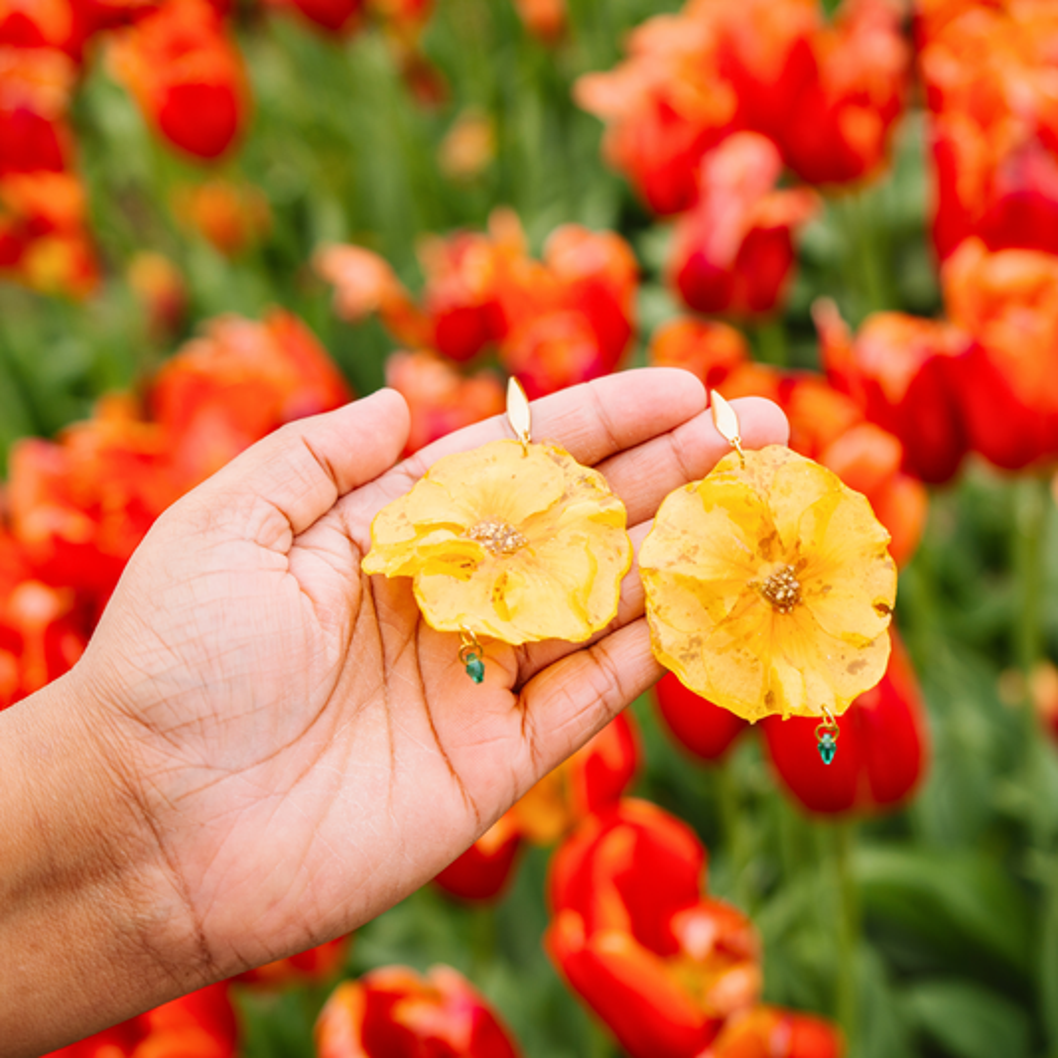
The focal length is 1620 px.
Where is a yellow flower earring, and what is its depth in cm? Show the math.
Pixel: (771, 586)
Edge pixels: (711, 396), (830, 761)
Size in the image = sqrt((830 - 711)^2 + (761 - 396)^2) = 384 px
Real size: about 8.7 cm
Distance from the camera = focal length * real size / size in the image = 1620 * 8.7 / 384 = 36.7 cm
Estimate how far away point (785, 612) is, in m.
0.369
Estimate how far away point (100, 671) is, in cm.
36.7
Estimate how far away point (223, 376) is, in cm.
47.1
